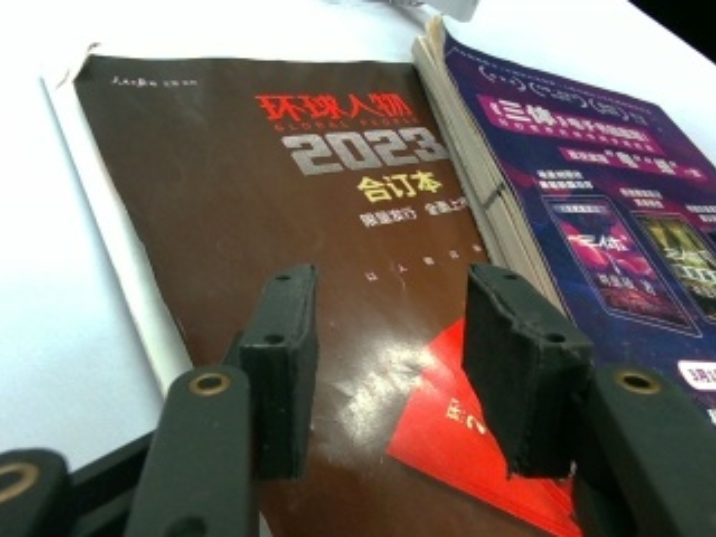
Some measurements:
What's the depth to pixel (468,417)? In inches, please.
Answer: 5.5 inches.
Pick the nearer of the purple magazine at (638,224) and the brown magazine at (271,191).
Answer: The brown magazine.
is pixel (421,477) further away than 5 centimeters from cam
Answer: Yep.
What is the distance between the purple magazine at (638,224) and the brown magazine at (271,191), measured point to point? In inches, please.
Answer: 6.1 inches.
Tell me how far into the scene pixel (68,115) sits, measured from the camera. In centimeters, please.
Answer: 16.4 centimeters.
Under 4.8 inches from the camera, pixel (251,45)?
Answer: Nope.
